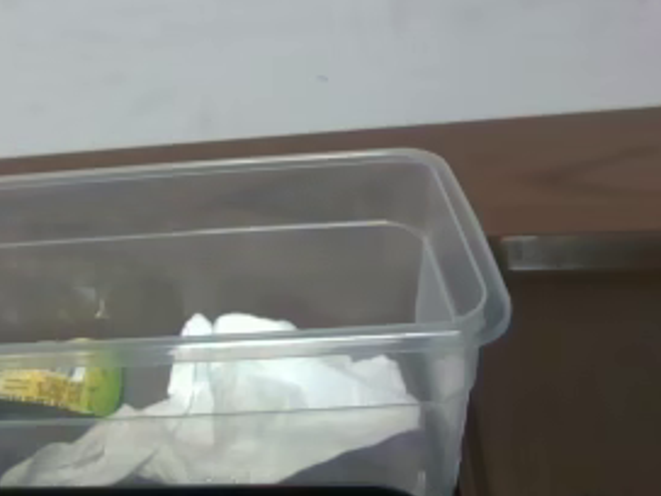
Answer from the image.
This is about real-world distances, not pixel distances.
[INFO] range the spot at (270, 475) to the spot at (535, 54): 16.8 inches
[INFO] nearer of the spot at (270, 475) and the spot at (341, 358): The spot at (341, 358)
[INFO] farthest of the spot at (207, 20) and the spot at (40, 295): The spot at (207, 20)
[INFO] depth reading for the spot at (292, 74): 23.8 inches
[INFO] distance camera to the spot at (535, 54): 24.3 inches
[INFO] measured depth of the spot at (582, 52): 24.4 inches
